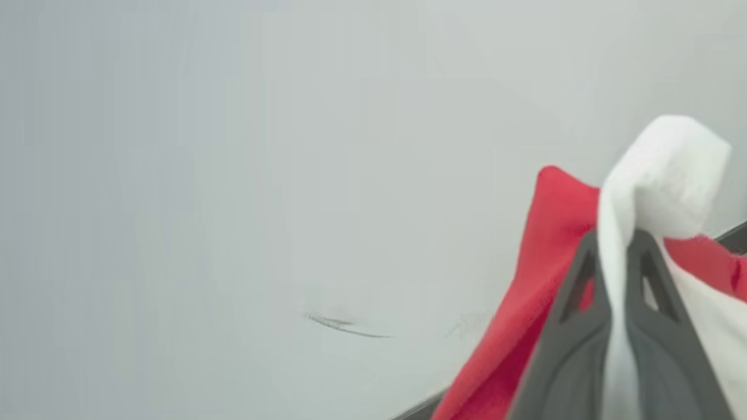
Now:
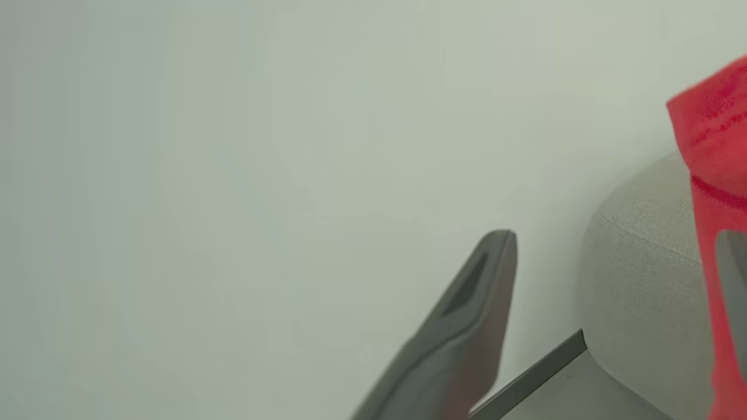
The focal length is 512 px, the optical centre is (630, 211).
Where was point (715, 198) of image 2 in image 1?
moved
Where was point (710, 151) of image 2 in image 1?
moved
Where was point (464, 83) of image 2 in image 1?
out of view
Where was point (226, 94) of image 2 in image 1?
out of view
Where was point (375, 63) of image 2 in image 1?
out of view
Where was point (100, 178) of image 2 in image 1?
out of view
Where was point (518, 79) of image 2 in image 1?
out of view
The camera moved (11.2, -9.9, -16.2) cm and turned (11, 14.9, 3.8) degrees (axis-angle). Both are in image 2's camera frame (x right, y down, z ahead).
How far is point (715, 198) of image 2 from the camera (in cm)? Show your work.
Match in image 1: it moved, so can't triangulate
Depth by eye ≈ 15.9 cm
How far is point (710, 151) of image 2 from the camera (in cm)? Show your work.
Match in image 1: it moved, so can't triangulate
Depth by eye ≈ 15.4 cm
